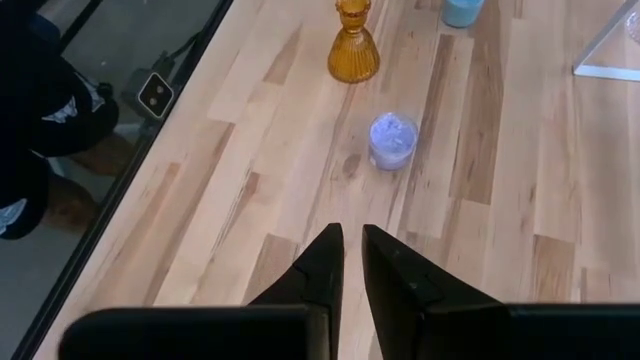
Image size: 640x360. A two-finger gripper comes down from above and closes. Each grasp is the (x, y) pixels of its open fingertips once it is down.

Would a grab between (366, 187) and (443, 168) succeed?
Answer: No

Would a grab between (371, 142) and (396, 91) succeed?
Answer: No

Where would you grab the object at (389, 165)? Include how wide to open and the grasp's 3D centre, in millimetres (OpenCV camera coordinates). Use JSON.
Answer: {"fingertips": [[359, 142], [422, 153]], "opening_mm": 72, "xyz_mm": [73, -38, 367]}

